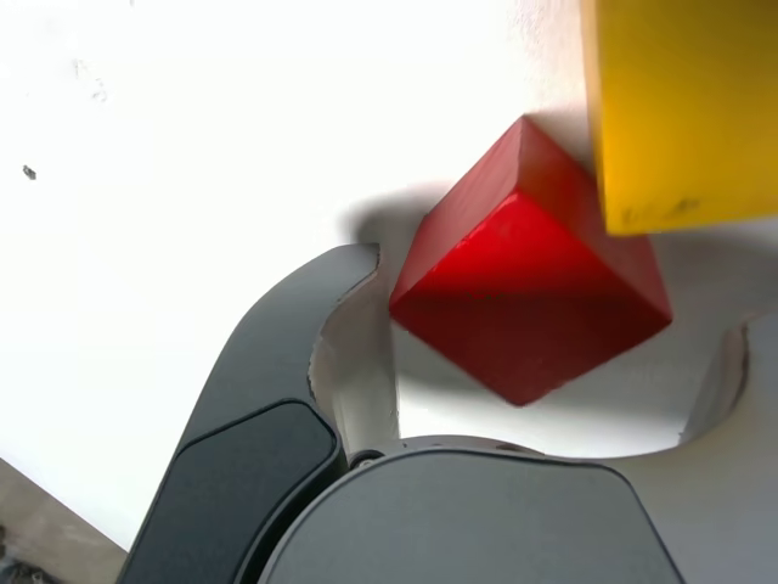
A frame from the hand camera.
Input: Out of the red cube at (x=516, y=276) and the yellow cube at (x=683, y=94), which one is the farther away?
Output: red cube
